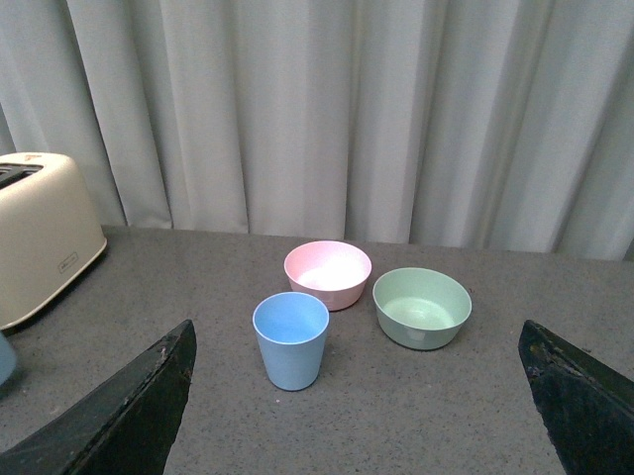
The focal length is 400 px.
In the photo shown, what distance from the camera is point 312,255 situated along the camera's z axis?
594mm

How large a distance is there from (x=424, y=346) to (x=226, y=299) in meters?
0.27

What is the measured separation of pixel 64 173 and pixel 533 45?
68.0cm

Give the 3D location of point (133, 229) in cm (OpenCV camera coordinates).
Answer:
(-33.6, -2.4, 71.6)

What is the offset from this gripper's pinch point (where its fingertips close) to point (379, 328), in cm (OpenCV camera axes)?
(7.1, 8.6, 40.0)

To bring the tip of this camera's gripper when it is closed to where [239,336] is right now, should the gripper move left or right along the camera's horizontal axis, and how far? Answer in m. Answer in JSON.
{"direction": "left", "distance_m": 0.104}

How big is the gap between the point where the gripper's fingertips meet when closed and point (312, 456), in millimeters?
309

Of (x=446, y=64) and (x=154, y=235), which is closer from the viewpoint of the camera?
(x=446, y=64)

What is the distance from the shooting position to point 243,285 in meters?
0.58

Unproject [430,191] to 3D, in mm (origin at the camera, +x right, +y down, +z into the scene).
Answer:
(192, -87, 670)

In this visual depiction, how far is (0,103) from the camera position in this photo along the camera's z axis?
2.010ft

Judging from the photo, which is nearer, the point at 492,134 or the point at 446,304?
the point at 446,304

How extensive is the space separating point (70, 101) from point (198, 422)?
0.52 metres

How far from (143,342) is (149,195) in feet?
0.98

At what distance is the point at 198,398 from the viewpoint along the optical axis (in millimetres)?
409

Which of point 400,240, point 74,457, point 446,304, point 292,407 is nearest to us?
point 74,457

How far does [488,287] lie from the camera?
58.0 cm

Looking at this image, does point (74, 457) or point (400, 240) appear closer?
point (74, 457)

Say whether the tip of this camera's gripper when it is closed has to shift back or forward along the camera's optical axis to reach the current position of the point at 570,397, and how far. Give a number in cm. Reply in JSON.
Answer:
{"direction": "back", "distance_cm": 1.9}

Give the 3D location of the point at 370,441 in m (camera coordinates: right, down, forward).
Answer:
(0.050, 0.188, 0.369)

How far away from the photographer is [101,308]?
0.53 m

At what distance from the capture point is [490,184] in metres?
0.66

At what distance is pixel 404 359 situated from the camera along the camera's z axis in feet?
1.50

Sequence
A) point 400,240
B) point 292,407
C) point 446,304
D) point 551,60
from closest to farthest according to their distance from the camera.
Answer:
point 292,407 < point 446,304 < point 551,60 < point 400,240

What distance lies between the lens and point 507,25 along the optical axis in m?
0.51

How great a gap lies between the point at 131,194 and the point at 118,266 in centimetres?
13.8

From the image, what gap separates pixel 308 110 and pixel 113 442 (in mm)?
556
